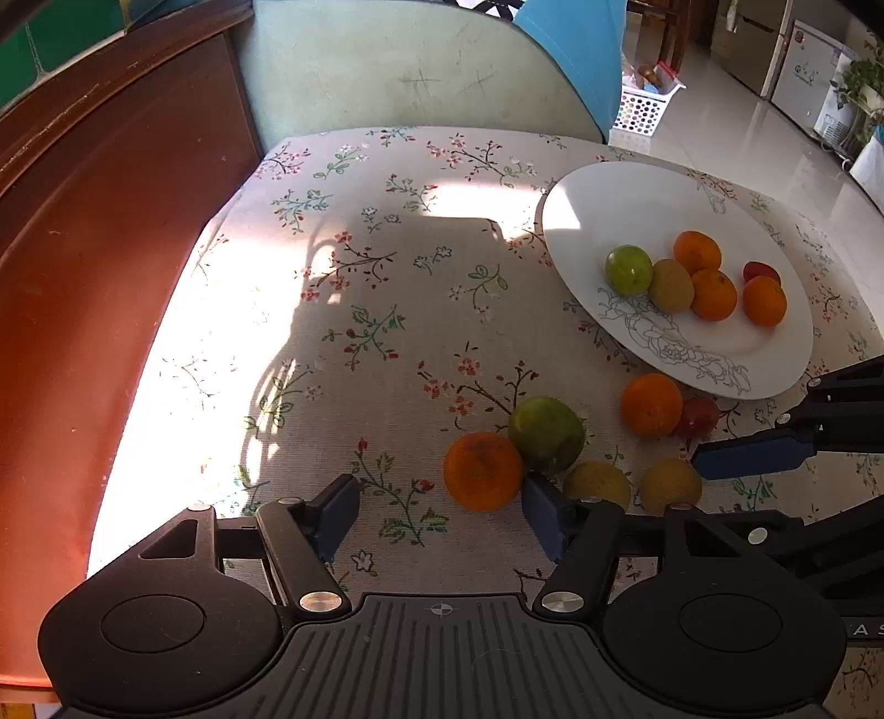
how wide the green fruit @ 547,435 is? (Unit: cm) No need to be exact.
Roughly 3 cm.

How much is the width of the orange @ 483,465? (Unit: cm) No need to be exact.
I'd say 3 cm.

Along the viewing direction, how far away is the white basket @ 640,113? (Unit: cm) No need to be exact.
I'd say 93 cm.

